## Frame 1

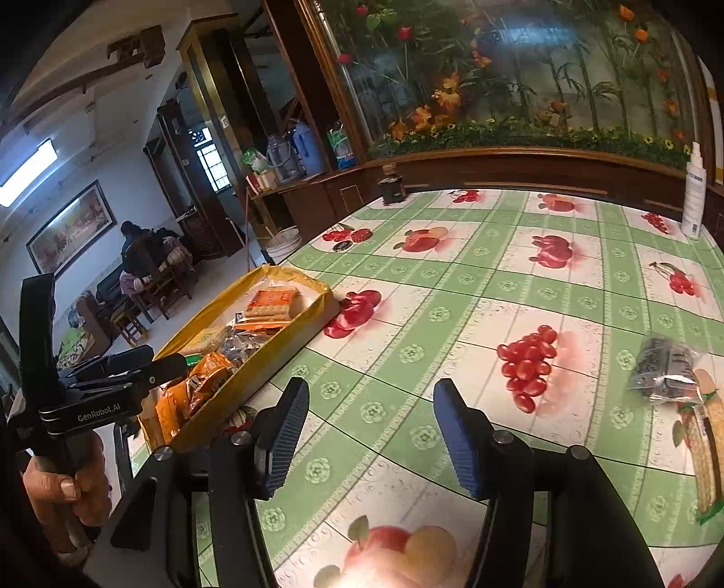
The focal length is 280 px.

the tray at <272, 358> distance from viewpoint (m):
0.28
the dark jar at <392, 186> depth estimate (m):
0.60
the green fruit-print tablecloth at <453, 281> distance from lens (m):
0.33
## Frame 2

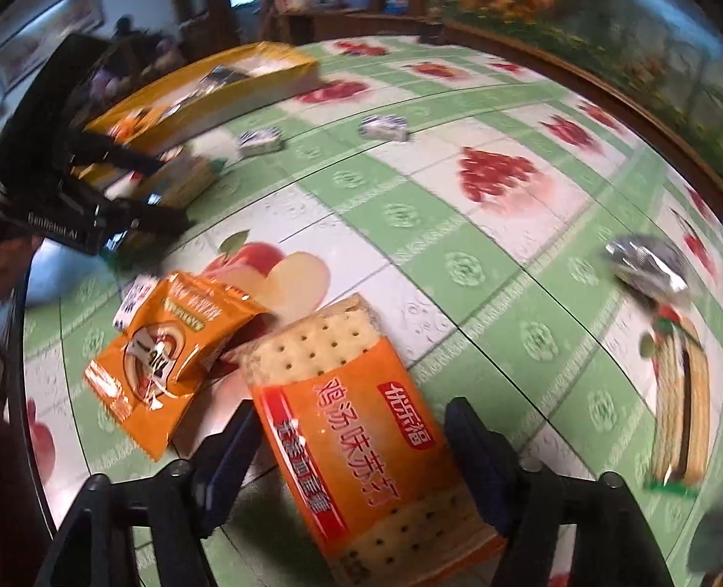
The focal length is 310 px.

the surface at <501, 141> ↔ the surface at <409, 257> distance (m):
0.18
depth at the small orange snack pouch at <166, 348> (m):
0.12
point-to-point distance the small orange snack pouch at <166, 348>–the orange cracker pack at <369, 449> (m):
0.10
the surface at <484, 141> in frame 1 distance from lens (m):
1.00
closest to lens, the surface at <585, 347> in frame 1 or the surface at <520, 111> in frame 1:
surface at <585, 347> in frame 1
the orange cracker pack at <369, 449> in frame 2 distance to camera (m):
0.09
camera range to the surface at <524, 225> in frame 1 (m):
0.38
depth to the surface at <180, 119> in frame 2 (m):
0.23
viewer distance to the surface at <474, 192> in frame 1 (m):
0.53
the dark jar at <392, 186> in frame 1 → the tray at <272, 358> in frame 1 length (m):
0.49
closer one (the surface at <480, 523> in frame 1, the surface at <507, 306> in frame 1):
surface at <480, 523> in frame 1
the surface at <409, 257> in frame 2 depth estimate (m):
0.16
